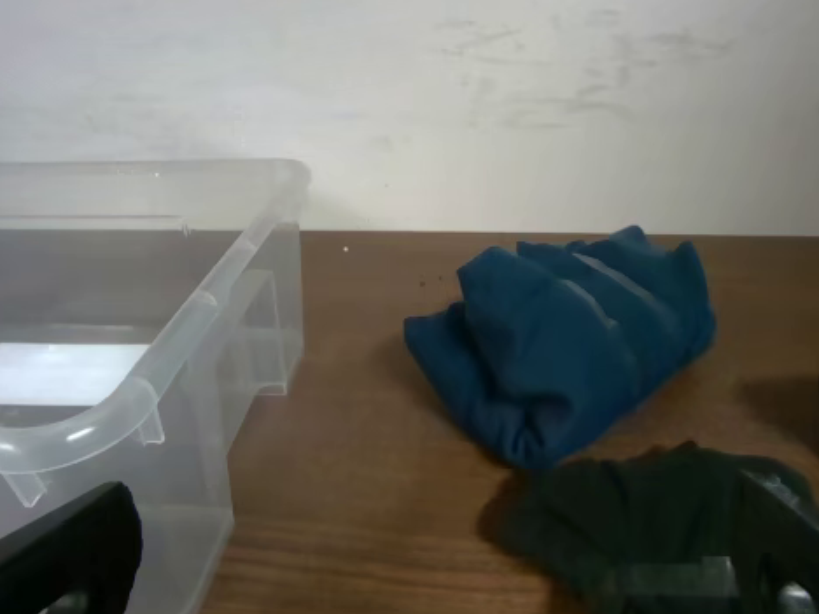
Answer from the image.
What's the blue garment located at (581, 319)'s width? About 0.116 meters across.
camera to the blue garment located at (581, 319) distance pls 0.305 meters, roughly.
